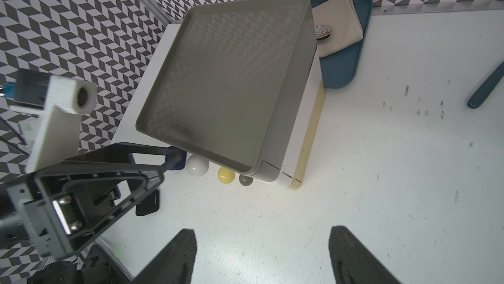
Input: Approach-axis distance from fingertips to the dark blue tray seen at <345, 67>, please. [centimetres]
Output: 33.8 cm
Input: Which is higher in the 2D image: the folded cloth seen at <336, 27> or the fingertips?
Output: the folded cloth seen at <336, 27>
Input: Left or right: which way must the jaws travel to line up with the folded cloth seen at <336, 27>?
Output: right
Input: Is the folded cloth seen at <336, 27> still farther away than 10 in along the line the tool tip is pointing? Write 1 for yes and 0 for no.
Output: 1
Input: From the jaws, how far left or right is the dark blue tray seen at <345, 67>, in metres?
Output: right 0.193 m
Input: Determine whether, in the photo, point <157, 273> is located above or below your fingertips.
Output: below
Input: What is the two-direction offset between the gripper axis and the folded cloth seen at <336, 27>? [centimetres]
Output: right 18.4 cm and up 8.8 cm
